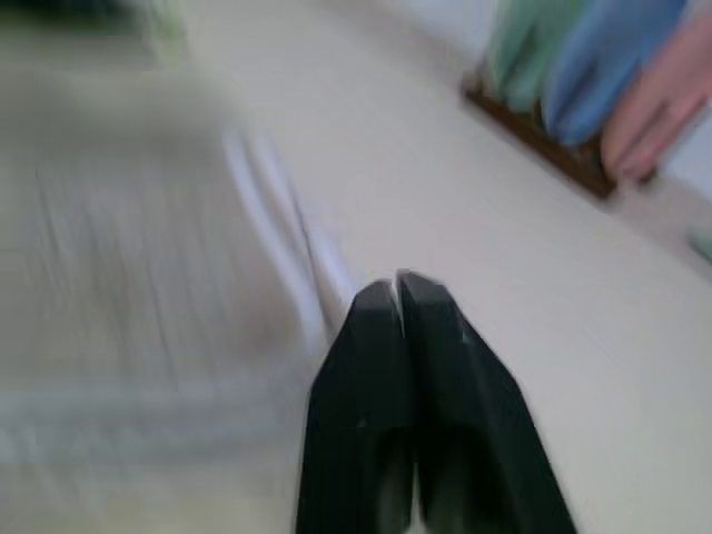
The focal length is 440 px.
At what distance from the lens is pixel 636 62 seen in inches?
14.68

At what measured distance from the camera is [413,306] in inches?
3.00

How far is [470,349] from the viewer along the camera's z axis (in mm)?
66

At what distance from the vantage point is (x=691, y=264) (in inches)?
14.73

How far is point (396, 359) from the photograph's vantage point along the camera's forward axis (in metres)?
0.066

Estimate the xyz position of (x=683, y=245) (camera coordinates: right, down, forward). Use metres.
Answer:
(0.304, -0.019, 0.395)

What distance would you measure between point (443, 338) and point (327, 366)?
0.018m

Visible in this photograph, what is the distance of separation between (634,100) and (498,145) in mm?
124

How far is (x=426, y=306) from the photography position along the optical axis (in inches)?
2.94

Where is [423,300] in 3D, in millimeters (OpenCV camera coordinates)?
(13, 6, 76)

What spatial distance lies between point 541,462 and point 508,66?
1.548 ft

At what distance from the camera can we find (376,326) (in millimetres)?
72

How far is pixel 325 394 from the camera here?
6.3 cm

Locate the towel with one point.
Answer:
(135, 223)
